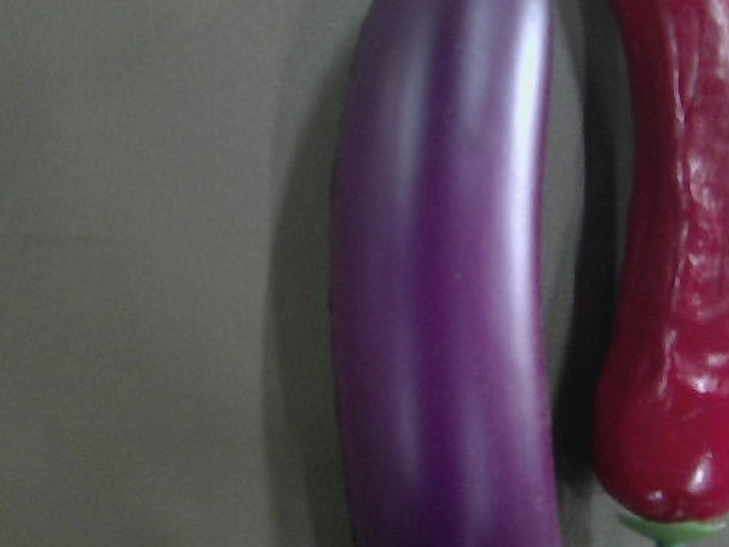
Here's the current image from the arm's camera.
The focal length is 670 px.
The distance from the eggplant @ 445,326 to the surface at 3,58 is 11.2 centimeters.
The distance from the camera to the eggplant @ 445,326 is 12.3 centimeters.
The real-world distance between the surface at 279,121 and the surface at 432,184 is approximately 4.9 centimeters.
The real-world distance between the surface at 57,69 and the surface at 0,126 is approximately 1.7 centimeters.
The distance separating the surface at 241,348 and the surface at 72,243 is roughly 4.3 centimeters.
